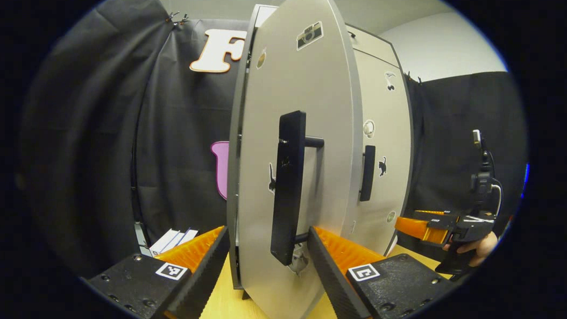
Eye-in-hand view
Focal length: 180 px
In terms of distance from the camera, does the spot at (260, 29) exceed the spot at (331, 78)? Yes or no?
Yes.

Does the spot at (353, 140) lie beyond 0.053 meters of the camera? Yes or no?
Yes.

For this image, determine the depth of the spot at (292, 170). Give it in m.
0.137

depth from camera for the spot at (177, 151)
Give it in m.
0.589

What is the distance between the camera and the spot at (212, 156)? Give it in m.
0.634

